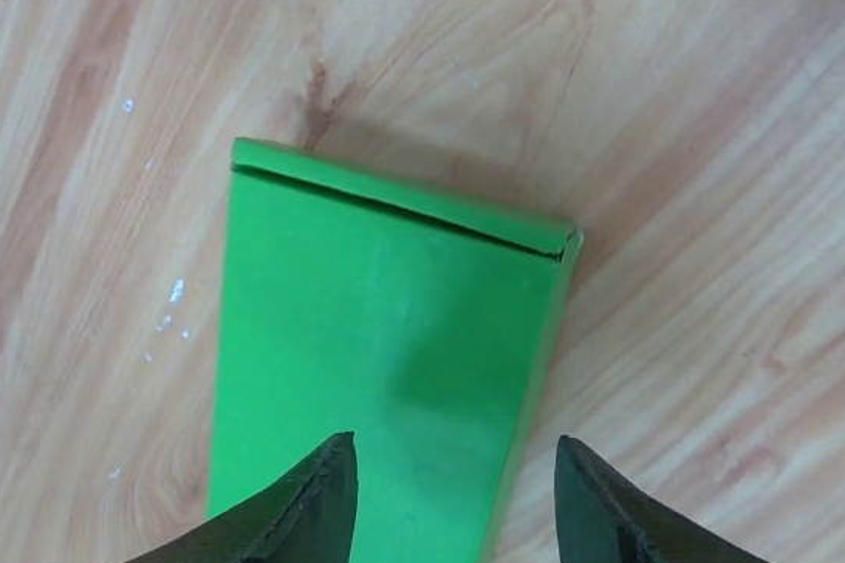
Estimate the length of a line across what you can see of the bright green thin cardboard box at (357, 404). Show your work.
True size ≈ 8.0 cm
Edges: (219, 367), (522, 448)
Size in the image = √((522 − 219)² + (448 − 367)²) = 314 px
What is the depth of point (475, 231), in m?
0.143
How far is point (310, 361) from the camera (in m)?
0.165
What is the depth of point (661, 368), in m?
0.169
